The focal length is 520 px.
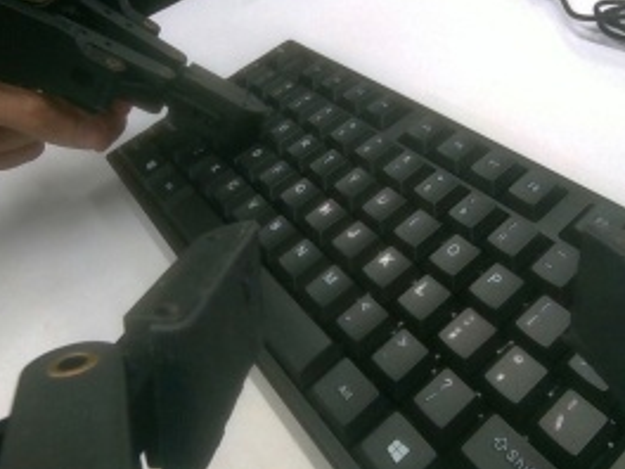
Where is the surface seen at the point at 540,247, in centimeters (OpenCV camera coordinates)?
(7.8, 0.4, 16.7)

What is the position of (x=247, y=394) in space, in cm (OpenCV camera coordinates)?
(-2.2, 5.7, 18.8)

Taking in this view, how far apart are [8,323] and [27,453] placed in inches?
8.74

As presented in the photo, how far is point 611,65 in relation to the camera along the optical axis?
247 mm

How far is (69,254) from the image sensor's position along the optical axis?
0.268 metres

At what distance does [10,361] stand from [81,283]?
42mm

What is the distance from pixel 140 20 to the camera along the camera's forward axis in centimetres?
25.2

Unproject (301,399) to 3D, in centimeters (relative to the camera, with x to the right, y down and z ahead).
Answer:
(-0.3, 5.2, 16.4)

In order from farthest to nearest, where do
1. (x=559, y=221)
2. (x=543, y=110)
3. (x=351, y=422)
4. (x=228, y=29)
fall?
1. (x=228, y=29)
2. (x=543, y=110)
3. (x=559, y=221)
4. (x=351, y=422)

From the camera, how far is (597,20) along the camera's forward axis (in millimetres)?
262

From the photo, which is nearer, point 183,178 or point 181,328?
point 181,328

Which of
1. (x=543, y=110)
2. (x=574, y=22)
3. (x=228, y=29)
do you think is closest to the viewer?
(x=543, y=110)

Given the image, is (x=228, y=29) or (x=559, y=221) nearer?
(x=559, y=221)

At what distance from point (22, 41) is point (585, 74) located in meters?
0.253

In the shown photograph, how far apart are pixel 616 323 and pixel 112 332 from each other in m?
0.199

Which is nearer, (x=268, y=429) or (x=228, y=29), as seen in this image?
(x=268, y=429)

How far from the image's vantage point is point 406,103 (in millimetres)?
238

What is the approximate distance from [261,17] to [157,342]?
1.208ft

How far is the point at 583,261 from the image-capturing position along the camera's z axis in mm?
90

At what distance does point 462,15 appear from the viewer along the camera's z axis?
31.7cm

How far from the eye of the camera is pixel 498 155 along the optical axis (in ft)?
0.644

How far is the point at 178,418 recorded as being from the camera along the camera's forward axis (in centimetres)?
7.1

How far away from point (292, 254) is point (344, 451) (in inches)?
2.93
